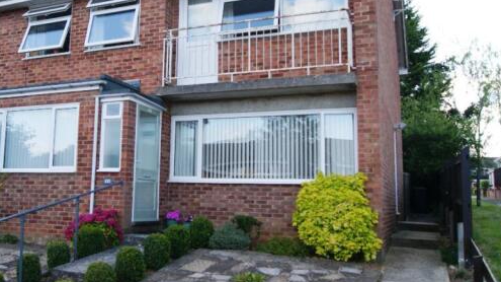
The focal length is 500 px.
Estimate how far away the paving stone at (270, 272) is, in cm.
692.1
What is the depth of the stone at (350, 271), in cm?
691.7
